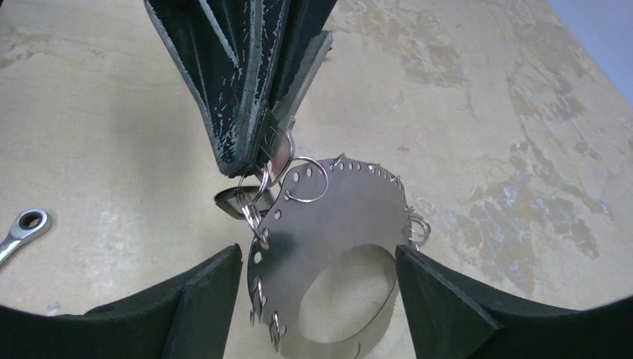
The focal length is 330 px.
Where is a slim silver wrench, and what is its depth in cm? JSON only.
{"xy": [31, 224], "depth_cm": 22.1}
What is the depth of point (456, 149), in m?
0.321
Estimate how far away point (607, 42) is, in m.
0.446
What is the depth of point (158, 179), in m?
0.254
